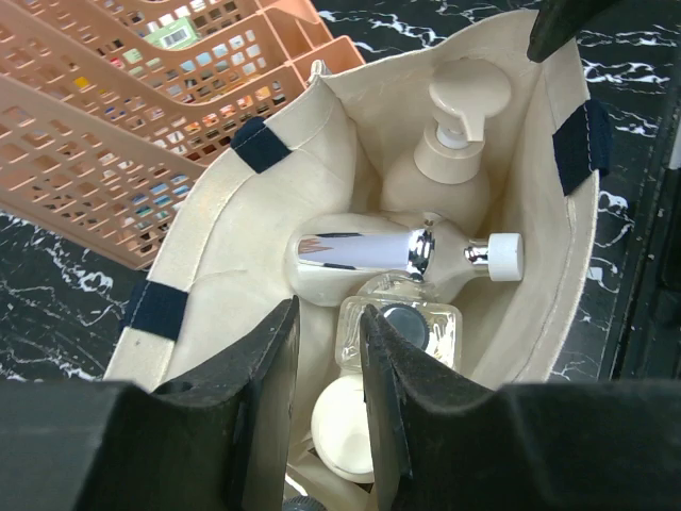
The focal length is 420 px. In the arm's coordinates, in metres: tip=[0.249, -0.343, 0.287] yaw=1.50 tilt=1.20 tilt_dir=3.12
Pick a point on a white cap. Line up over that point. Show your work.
White cap: pixel (338, 415)
Where the gripper would land: (353, 349)
Gap right in the image ≈ -0.009 m
Gap up in the image ≈ -0.039 m
Image right, in the arm's axes = (cos(yaw), sin(yaw)) = (cos(1.50), sin(1.50)) = (0.071, 0.997)
Image up, in the arm's axes = (-sin(yaw), cos(yaw)) = (-0.997, 0.071)
Move = gap right × image right + gap up × image up = -0.009 × (0.071, 0.997) + (-0.039) × (-0.997, 0.071) = (0.038, -0.012) m
New position = tip + move = (0.249, -0.343) + (0.038, -0.012) = (0.287, -0.355) m
Length of the move = √(0.038² + (-0.012)²) = 0.040 m
Lined up already (within 0.02 m)? 0.040 ≥ 0.02, so no
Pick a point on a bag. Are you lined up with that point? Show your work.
Bag: pixel (301, 165)
Where the gripper would land: (353, 349)
Gap right in the image ≈ -0.037 m
Gap up in the image ≈ 0.135 m
Image right, in the arm's axes = (cos(yaw), sin(yaw)) = (cos(1.50), sin(1.50)) = (0.071, 0.997)
Image up, in the arm's axes = (-sin(yaw), cos(yaw)) = (-0.997, 0.071)
Move = gap right × image right + gap up × image up = -0.037 × (0.071, 0.997) + 0.135 × (-0.997, 0.071) = (-0.137, -0.027) m
New position = tip + move = (0.249, -0.343) + (-0.137, -0.027) = (0.112, -0.370) m
Length of the move = √((-0.137)² + (-0.027)²) = 0.140 m
Lined up (within 0.02 m)? 0.140 ≥ 0.02, so no
